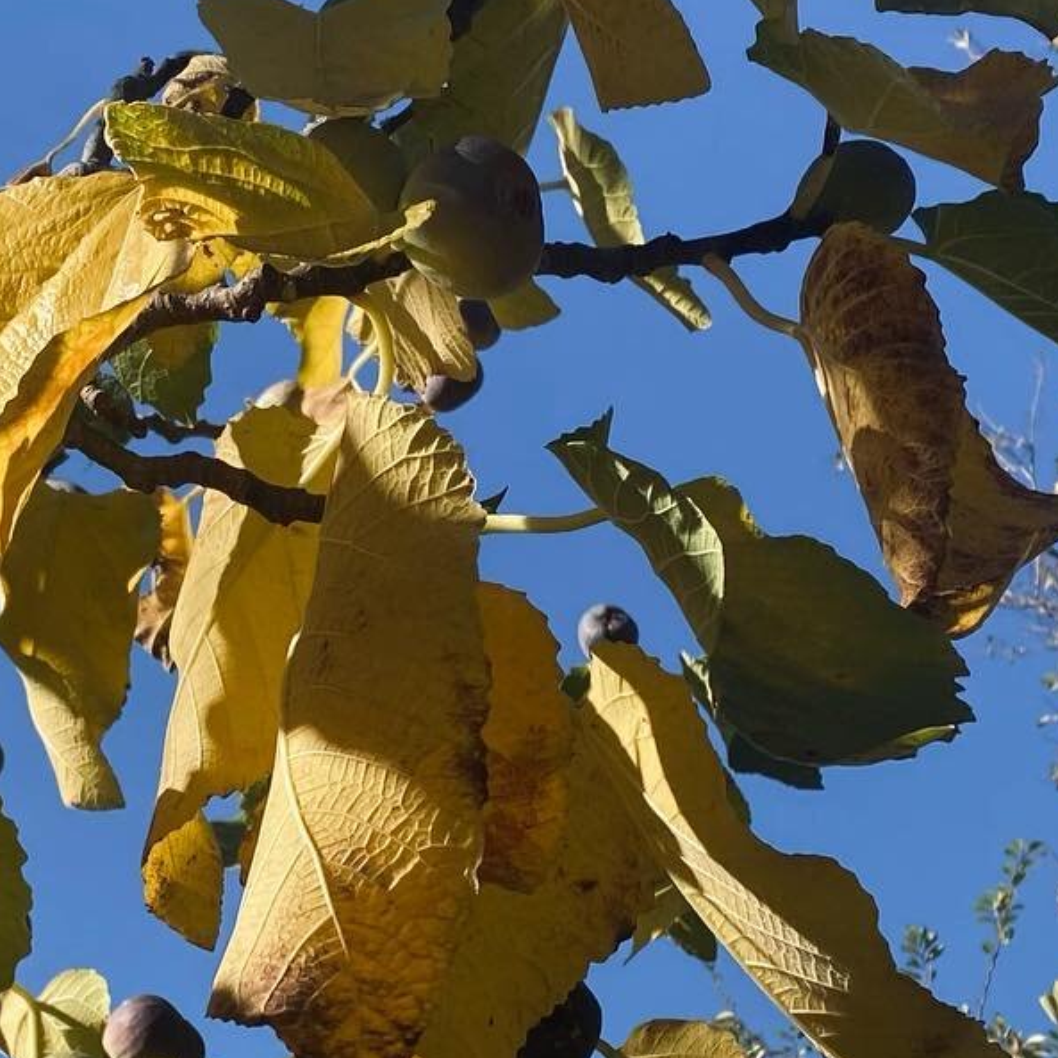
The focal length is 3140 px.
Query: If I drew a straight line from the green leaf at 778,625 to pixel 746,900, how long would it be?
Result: approximately 0.074 m
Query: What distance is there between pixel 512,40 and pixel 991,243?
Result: approximately 0.125 m
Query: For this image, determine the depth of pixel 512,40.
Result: approximately 0.755 m
